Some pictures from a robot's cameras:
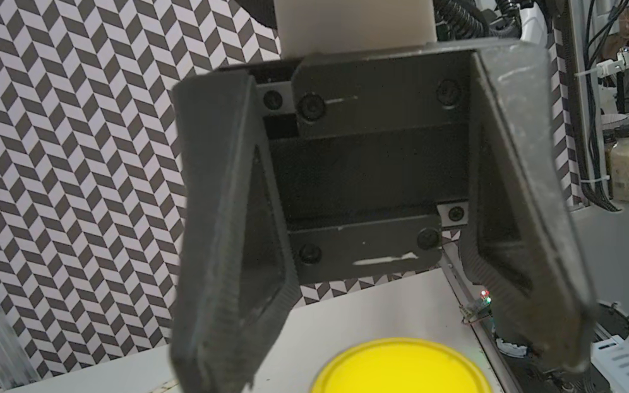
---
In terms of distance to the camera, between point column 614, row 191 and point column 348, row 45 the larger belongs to point column 614, row 191.
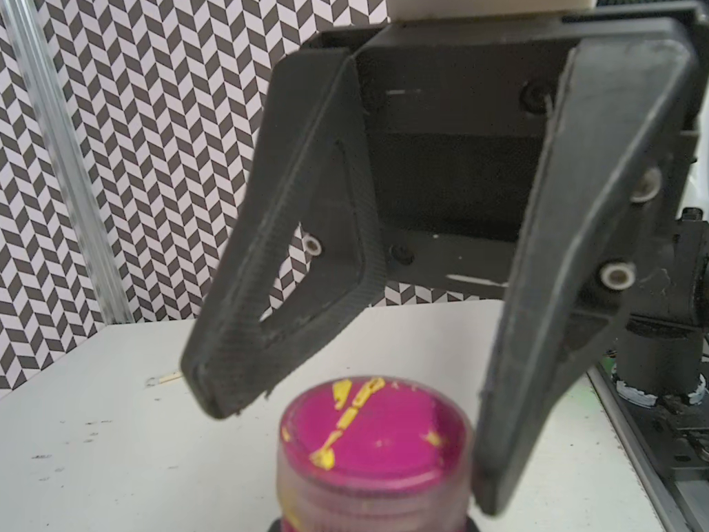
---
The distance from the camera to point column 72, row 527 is 355 mm.
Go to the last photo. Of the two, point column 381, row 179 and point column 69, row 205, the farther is point column 69, row 205.
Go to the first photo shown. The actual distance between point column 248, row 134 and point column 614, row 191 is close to 689 mm.
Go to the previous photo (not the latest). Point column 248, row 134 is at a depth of 108 mm.
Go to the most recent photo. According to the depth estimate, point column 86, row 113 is 689 mm from the camera.
